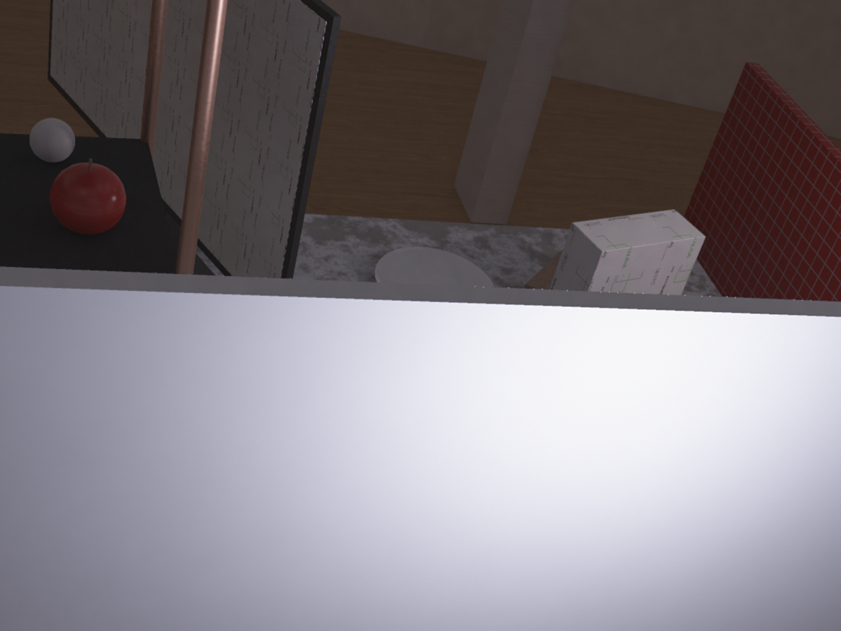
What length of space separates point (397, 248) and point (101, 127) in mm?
427

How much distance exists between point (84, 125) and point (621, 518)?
2427mm

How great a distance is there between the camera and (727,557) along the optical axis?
107.2 cm

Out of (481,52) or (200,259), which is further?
(481,52)

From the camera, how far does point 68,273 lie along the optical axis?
0.75 m

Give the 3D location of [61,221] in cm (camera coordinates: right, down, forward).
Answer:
(-30.0, -7.9, 100.5)

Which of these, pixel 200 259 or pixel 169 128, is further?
pixel 200 259

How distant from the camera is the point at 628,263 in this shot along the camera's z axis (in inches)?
54.64

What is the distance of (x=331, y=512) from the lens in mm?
919

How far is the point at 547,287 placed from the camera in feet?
5.20

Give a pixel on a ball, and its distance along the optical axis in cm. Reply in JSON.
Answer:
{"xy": [52, 140], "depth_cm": 107.9}

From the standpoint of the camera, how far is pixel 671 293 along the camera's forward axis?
57.83 inches

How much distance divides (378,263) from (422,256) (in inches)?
2.92

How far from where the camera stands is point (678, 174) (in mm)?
3606

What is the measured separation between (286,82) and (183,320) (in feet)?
1.30

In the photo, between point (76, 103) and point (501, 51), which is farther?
point (501, 51)

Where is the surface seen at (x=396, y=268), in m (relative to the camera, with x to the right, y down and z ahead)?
(-0.032, -0.063, 1.591)

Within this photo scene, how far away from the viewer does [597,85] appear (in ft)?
13.14
